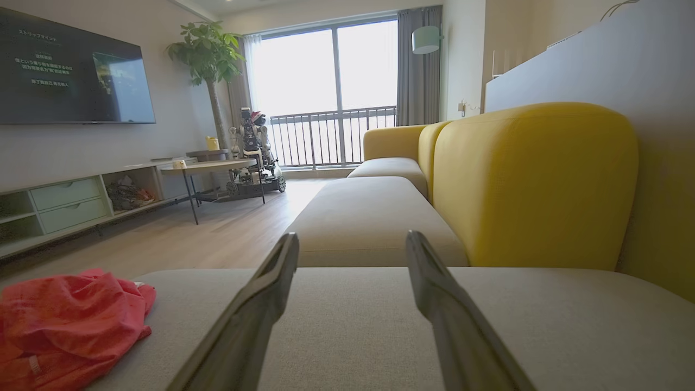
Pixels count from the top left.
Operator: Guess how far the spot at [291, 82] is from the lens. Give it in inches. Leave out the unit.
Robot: 158.8
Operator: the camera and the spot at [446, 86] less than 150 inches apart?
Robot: yes
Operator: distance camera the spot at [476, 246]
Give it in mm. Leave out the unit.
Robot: 716
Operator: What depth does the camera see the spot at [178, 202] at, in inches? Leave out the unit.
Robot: 120.5
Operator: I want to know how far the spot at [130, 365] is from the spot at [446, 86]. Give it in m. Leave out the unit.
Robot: 3.442
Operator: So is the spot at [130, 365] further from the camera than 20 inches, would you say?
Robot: no
